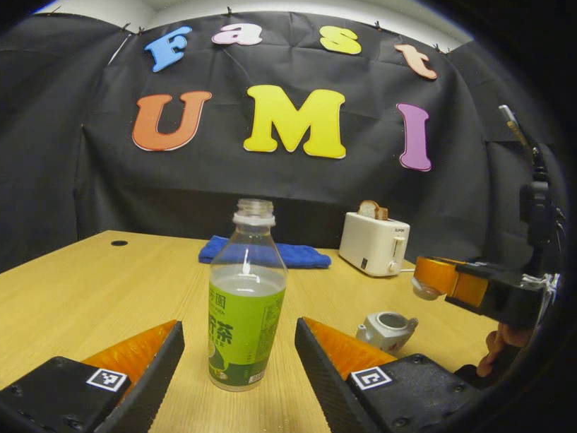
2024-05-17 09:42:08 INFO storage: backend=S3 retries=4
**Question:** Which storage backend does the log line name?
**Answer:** S3

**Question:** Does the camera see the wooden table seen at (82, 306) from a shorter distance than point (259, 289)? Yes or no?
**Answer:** No.

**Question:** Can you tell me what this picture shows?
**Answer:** A gripper with orange-lined fingers faces a green-labelled plastic bottle on a wooden table, with a toaster, a blue cloth and a small white pot nearby and colourful letters on a black backdrop.

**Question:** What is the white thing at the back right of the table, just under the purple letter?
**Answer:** A toaster with bread in it

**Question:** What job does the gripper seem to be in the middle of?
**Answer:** Apparently reaching to grasp the bottle

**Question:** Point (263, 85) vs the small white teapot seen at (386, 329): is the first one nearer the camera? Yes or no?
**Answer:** No.

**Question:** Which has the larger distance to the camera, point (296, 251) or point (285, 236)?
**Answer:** Point (285, 236).

